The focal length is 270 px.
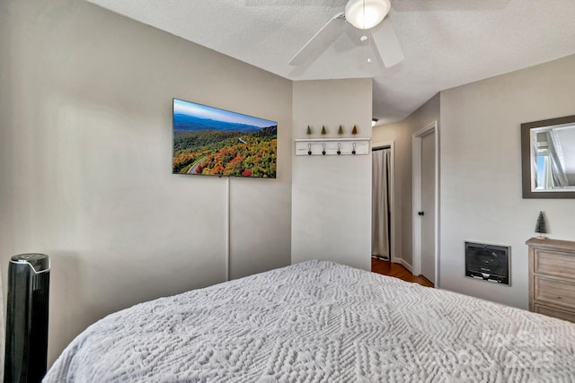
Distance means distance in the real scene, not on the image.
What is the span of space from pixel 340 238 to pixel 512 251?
1.66 meters

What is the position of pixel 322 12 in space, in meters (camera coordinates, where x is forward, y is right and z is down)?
(1.83, 0.23, -1.20)

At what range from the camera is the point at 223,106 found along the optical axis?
2.45 meters

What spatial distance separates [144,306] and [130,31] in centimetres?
184

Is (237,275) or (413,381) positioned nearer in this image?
(413,381)

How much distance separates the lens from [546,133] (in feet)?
8.18

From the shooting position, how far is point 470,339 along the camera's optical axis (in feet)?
3.29

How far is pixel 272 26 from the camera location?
2.01m

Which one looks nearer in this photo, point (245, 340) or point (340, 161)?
point (245, 340)

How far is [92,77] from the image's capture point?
1773mm

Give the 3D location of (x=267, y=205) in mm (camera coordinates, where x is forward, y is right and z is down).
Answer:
(2773, -205, 145)

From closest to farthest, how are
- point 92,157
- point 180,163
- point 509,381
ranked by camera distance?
point 509,381, point 92,157, point 180,163

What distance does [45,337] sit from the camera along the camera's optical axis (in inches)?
54.9

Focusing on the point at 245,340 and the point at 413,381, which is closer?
the point at 413,381

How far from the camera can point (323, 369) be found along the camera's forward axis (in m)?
0.84

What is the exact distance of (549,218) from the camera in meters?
2.47

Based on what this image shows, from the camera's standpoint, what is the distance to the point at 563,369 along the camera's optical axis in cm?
81

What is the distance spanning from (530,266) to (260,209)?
7.79 feet

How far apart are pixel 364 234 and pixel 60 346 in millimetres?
2554

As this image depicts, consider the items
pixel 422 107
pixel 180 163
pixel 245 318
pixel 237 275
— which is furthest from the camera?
pixel 422 107

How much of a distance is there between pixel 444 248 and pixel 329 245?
1380 millimetres

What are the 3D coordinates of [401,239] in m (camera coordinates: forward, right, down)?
(4.54, 1.88, 0.79)

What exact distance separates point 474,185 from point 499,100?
88 centimetres
